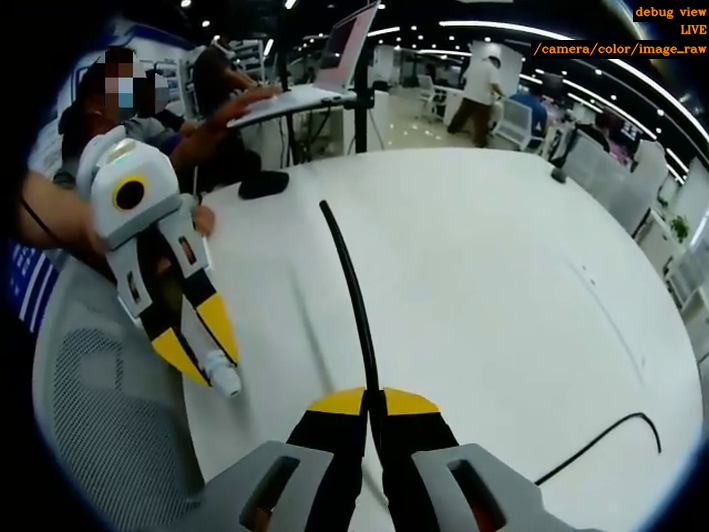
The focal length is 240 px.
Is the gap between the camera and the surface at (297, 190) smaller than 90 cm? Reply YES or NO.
YES.

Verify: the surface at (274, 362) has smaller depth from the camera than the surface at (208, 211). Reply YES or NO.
YES.

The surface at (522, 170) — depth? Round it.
Roughly 55 cm.

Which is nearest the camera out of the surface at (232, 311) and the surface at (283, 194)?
The surface at (232, 311).

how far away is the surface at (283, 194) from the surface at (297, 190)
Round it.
Roughly 3 cm.

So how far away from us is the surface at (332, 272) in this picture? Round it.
Roughly 27 cm.

